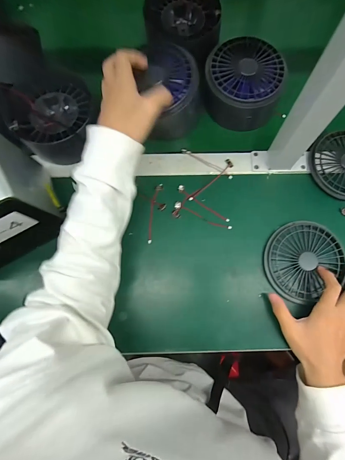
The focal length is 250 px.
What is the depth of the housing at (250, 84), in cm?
45.5
